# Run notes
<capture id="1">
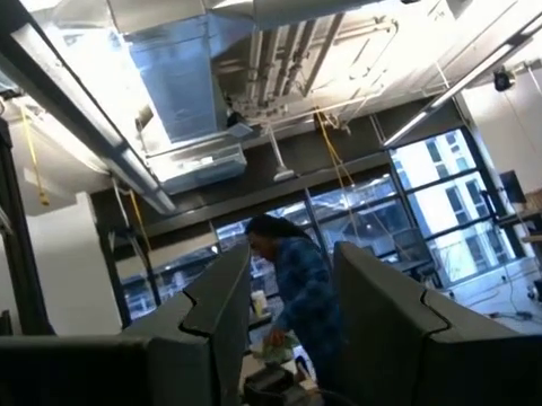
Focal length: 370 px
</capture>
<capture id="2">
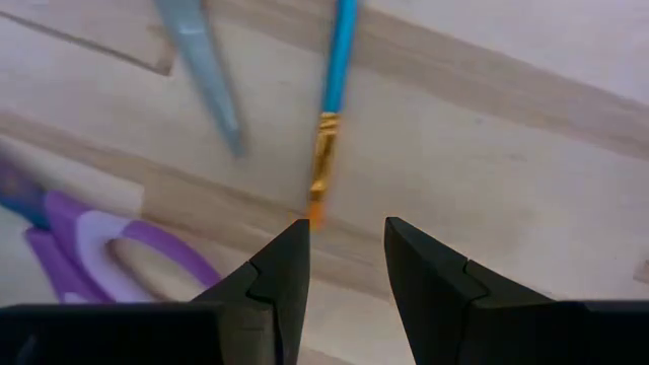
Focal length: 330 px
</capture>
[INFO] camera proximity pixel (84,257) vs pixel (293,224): pixel (293,224)
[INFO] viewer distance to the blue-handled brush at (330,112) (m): 0.12
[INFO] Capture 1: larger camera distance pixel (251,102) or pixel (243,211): pixel (243,211)
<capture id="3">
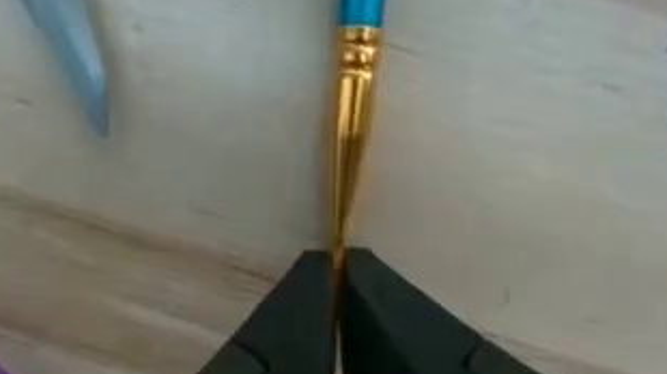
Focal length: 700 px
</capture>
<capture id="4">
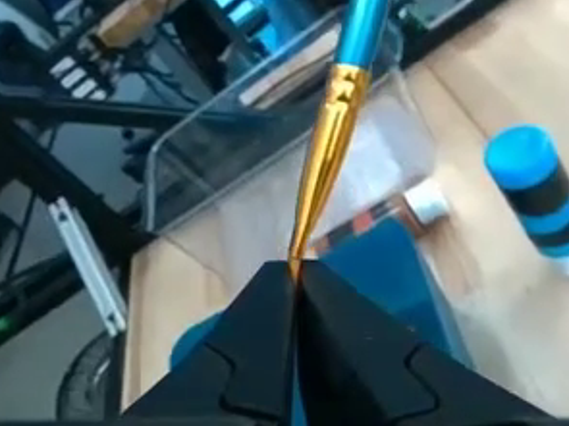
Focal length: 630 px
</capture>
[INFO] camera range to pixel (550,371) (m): 0.35
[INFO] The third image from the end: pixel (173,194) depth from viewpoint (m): 0.13
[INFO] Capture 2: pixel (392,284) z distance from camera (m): 0.10
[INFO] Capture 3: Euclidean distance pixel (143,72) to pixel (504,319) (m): 0.07
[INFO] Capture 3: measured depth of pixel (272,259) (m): 0.11
